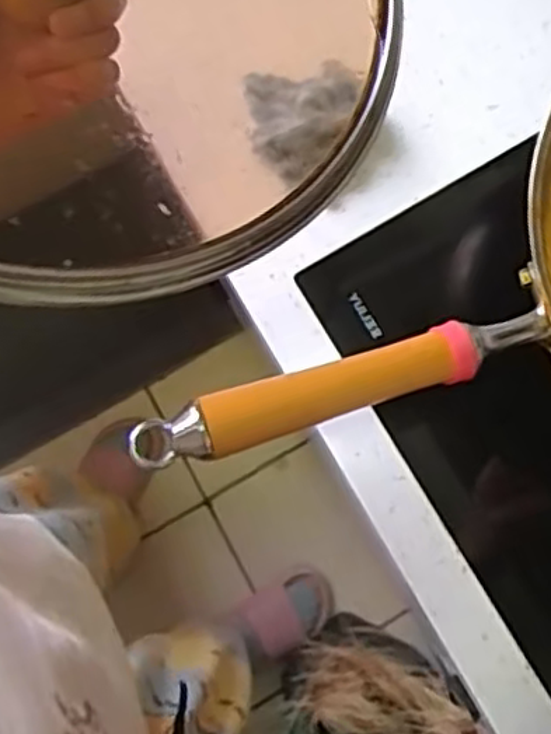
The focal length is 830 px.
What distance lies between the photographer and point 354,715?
0.98 meters

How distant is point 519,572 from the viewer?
2.808 feet

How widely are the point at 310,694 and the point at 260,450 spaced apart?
497mm

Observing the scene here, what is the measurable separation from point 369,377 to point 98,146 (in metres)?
0.18

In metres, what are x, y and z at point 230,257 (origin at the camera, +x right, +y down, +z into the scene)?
(-0.018, -0.046, 0.342)

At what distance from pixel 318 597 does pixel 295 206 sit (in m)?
1.12

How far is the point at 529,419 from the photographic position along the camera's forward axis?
2.766 ft

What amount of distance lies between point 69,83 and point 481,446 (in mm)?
607

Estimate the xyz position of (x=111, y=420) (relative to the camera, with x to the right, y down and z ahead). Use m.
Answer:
(-0.269, 0.084, 1.401)

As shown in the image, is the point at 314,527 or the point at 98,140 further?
the point at 314,527

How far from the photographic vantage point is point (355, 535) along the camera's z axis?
4.601 ft

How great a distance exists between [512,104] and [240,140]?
22.1 cm

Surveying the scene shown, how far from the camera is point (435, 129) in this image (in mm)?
640

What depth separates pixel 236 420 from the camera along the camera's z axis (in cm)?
42.2

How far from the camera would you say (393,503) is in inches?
23.88

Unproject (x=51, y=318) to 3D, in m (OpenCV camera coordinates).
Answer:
(-0.374, -0.085, 1.403)

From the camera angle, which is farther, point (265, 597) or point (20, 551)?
point (265, 597)

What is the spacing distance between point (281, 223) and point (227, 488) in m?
1.11

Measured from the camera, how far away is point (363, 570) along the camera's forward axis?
1.39m

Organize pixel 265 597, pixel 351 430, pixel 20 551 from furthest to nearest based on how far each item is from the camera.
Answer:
pixel 265 597 > pixel 351 430 > pixel 20 551

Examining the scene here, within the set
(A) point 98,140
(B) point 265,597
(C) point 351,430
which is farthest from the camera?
(B) point 265,597

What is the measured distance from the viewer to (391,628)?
4.464ft

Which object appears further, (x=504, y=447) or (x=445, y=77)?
(x=504, y=447)
